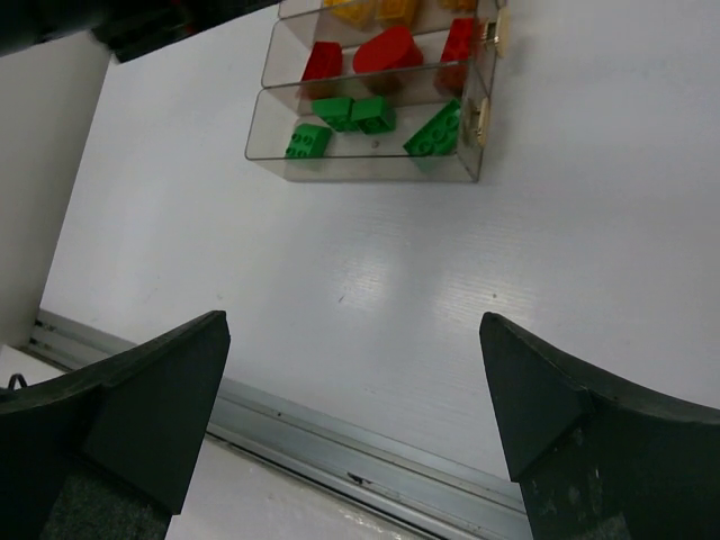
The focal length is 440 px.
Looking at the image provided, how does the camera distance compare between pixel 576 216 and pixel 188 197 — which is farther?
pixel 188 197

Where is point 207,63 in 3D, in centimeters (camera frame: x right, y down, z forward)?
(-22.4, -28.1, 60.5)

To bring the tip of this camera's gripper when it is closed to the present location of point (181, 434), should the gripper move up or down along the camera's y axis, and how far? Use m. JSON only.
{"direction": "down", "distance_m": 0.025}

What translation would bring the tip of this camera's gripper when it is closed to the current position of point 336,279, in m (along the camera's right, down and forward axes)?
(-0.026, -0.007, 0.285)

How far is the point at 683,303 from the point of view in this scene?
296 mm

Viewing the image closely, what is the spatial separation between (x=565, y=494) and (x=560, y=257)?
0.282m

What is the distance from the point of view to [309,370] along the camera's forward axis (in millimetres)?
428

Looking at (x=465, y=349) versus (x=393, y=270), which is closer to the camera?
(x=465, y=349)

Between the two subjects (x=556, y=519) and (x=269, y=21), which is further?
(x=269, y=21)

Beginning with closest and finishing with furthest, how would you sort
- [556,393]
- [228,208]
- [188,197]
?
[556,393] < [228,208] < [188,197]

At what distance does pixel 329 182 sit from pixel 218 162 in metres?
0.177

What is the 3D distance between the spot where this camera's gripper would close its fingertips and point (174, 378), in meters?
0.059

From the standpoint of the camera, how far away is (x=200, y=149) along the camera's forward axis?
22.62 inches

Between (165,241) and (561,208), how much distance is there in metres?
0.474

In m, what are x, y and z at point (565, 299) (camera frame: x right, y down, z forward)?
(0.147, 0.025, 0.332)

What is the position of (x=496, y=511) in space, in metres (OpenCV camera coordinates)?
(0.097, 0.187, 0.335)

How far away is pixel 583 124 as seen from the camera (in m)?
0.350

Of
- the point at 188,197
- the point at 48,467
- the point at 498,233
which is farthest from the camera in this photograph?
the point at 188,197

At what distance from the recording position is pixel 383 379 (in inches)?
15.37

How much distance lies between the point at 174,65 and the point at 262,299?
1.343 ft

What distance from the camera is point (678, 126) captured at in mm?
318

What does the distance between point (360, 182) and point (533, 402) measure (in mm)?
365

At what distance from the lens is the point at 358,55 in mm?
431

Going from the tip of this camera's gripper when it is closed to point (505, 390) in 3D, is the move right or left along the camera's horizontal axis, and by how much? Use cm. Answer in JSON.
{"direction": "right", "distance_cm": 4.3}

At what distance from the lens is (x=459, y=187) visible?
391 mm

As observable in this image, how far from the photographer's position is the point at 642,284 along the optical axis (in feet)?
1.015

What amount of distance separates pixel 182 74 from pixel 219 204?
237 mm
